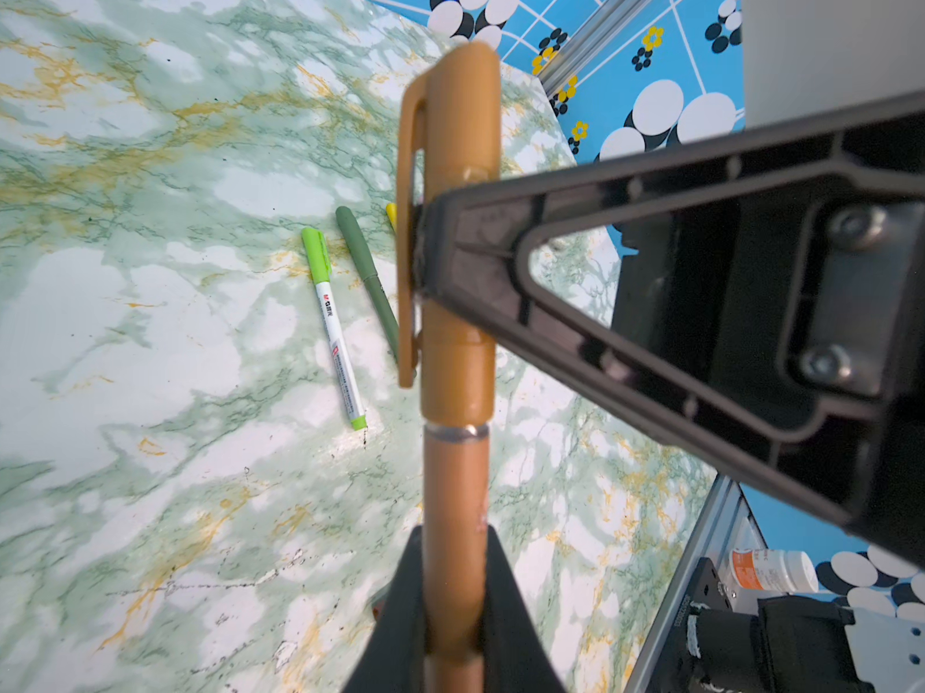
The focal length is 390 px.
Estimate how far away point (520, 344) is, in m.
0.061
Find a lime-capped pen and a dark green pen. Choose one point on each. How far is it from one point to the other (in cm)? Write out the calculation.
Lime-capped pen: pixel (313, 239), depth ≈ 28.1 cm
Dark green pen: pixel (351, 232), depth ≈ 30.4 cm
Difference in the image plane ≈ 2.4 cm
Depth difference = 30.4 - 28.1 = 2.3 cm
Total distance = sqrt(difference in the image plane^2 + depth difference^2) = sqrt(2.4^2 + 2.3^2) = 3.3 cm
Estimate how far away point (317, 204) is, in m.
0.306
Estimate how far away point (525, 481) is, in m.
0.347
